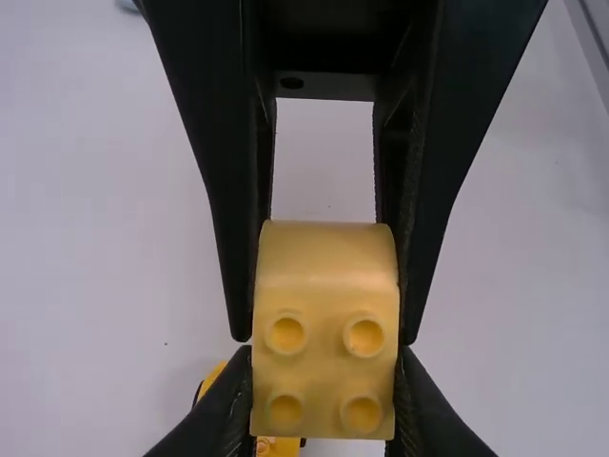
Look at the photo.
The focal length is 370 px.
Which of pixel x=74, y=368 or the yellow block at pixel x=325, y=287 is the shorter distance from the camera?
The yellow block at pixel x=325, y=287
Tell me how far it is between pixel x=82, y=237 and the yellow block at pixel x=325, y=287.
About 0.252 meters
Estimate the distance that separates pixel x=248, y=426 and pixel x=390, y=303.
About 0.044 meters
Of pixel x=116, y=194 and pixel x=248, y=426, is the latter farther from the camera?
No
